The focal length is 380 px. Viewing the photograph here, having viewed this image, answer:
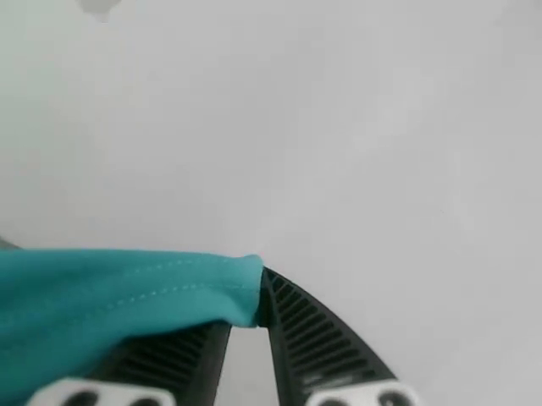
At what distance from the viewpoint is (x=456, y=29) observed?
49.7cm

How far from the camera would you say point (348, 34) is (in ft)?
1.698

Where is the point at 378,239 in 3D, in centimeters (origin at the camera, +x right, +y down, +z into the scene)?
(14.7, 5.4, 56.6)

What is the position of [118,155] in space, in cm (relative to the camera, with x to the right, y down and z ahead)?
(-23.5, -7.1, 56.2)

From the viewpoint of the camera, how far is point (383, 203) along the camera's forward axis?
1.821ft

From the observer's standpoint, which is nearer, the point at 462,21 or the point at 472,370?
the point at 462,21

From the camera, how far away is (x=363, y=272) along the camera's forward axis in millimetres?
577

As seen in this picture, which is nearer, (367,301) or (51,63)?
(51,63)

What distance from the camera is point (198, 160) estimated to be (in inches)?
22.22

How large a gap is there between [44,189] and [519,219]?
685mm

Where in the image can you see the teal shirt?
(110, 297)

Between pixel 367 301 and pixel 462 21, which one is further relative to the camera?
pixel 367 301

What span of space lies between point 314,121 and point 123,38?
0.280m

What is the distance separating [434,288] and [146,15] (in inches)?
21.94

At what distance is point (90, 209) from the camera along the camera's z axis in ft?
1.921

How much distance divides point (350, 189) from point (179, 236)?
270mm

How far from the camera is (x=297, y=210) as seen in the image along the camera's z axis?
0.569 meters

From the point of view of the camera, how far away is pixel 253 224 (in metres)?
0.576
